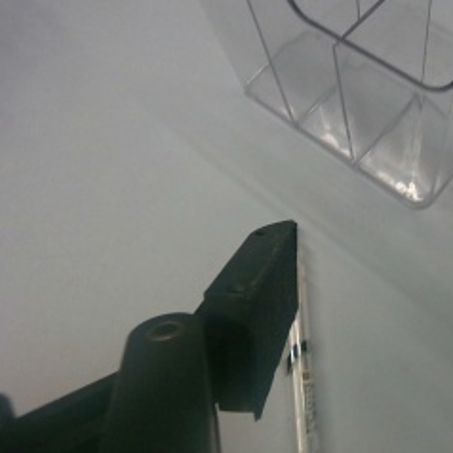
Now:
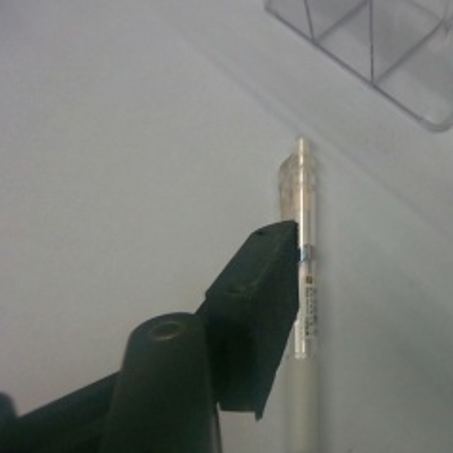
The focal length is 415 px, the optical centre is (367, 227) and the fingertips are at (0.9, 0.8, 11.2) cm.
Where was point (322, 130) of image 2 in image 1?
[308, 214]
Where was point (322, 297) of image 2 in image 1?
[320, 389]
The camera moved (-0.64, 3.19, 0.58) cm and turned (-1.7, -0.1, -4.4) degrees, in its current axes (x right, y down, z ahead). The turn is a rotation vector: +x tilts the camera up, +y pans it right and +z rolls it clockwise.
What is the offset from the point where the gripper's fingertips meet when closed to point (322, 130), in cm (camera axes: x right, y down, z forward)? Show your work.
Same point in image 1: (308, 214)
Lens distortion: small
Corrected for the turn = (308, 214) rotated by (1.7, 0.1, 4.4) degrees = (310, 197)
Parallax in y = 197 - 130 = 67 px
Pixels from centre = 197 - 227 = -30 px
Depth = (focal length × move down - pixels from centre × move ahead) / parallax = (415 × 3.19 - (-30) × 0.58) / 67 = (1323.85 - (-17.4)) / 67 = 1341.25 / 67 = 20.0 cm
Right of the camera = (x - centre x) × depth / focal length = (322 - 367) × 20.0 / 415 = -2.2 cm
Down from the camera = (y - centre y) × depth / focal length = (130 - 227) × 20.0 / 415 = -4.7 cm
From the fingertips = (right, down, depth) - fingertips = (-2.2, -4.7, 20.0) - (0.9, 0.8, 11.2) = (-3.1, -5.5, 8.8) cm
Between the fingers? no
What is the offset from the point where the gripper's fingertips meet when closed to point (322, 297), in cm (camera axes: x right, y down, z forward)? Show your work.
Same point in image 1: (320, 389)
Lens distortion: small
Corrected for the turn = (320, 389) rotated by (1.7, 0.1, 4.4) degrees = (310, 371)
Parallax in y = 371 - 297 = 74 px
Pixels from centre = 371 - 227 = 144 px
Depth = (focal length × move down - pixels from centre × move ahead) / parallax = (415 × 3.19 - 144 × 0.58) / 74 = (1323.85 - 83.52) / 74 = 1240.33 / 74 = 16.8 cm
Right of the camera = (x - centre x) × depth / focal length = (322 - 367) × 16.8 / 415 = -1.8 cm
Down from the camera = (y - centre y) × depth / focal length = (297 - 227) × 16.8 / 415 = 2.8 cm
From the fingertips = (right, down, depth) - fingertips = (-1.8, 2.8, 16.8) - (0.9, 0.8, 11.2) = (-2.7, 2.0, 5.6) cm
Between the fingers? no
